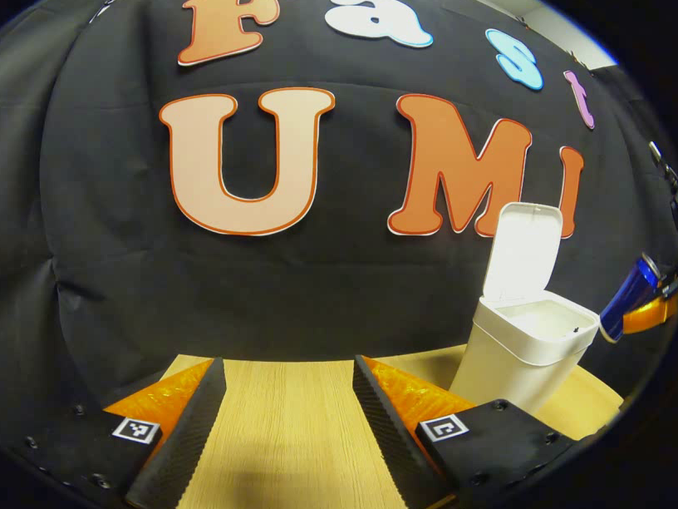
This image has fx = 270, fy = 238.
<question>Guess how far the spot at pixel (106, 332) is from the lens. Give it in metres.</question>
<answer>Estimated at 0.385 m.</answer>
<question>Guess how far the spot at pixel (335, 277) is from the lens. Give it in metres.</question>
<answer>Estimated at 0.535 m.</answer>
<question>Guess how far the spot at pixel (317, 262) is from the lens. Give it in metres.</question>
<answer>Estimated at 0.517 m.</answer>
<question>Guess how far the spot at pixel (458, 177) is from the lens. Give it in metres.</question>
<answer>Estimated at 0.482 m.</answer>
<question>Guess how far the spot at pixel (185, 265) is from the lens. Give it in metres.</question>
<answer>Estimated at 0.482 m.</answer>
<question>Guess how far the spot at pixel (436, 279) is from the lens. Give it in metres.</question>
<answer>Estimated at 0.576 m.</answer>
